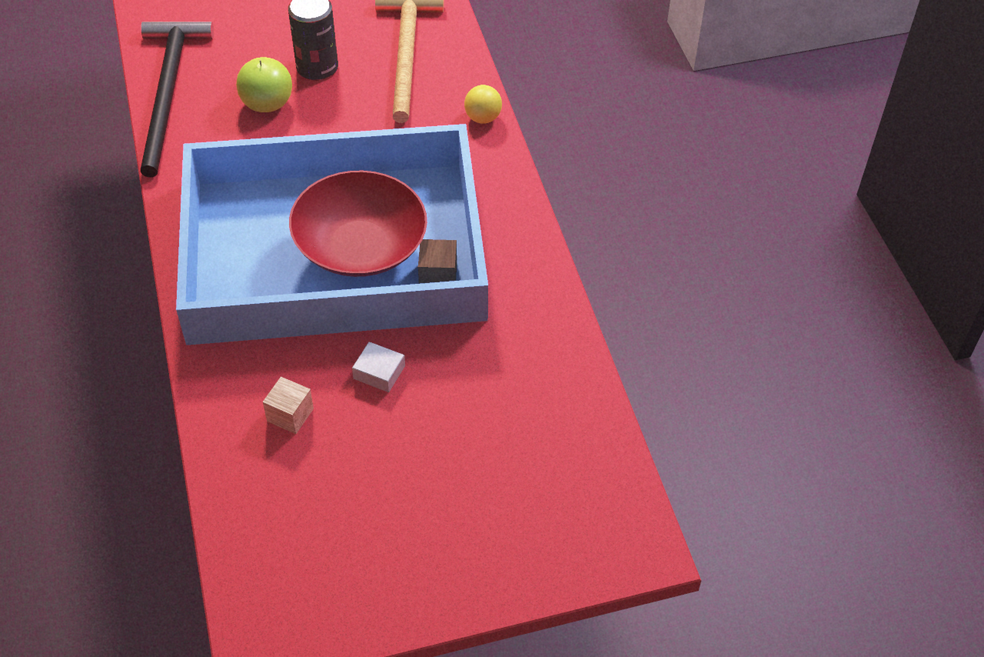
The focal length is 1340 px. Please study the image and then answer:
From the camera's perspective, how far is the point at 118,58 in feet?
10.544

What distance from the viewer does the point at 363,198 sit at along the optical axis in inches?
73.87

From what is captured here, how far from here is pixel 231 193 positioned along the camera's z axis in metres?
1.930

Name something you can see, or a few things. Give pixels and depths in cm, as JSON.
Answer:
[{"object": "ball", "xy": [483, 104], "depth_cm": 198.2}, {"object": "block", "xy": [378, 367], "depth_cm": 171.6}]

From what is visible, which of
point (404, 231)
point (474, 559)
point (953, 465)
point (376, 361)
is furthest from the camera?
point (953, 465)

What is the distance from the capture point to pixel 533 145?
3.048 metres

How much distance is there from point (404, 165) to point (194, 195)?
1.001 ft

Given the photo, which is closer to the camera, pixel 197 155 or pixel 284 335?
pixel 284 335

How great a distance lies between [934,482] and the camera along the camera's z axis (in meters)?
2.512

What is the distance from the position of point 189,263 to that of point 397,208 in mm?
295

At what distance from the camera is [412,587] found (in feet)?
5.104

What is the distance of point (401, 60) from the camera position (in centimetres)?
207.4

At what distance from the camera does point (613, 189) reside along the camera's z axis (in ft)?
9.728

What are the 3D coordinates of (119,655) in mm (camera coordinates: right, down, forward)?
(-637, 558, 2290)

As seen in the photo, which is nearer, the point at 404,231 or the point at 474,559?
the point at 474,559

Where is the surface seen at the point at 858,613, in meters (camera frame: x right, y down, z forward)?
(0.642, 0.499, 2.349)

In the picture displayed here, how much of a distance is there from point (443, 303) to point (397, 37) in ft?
1.930

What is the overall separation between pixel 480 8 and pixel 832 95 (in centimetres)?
88.8
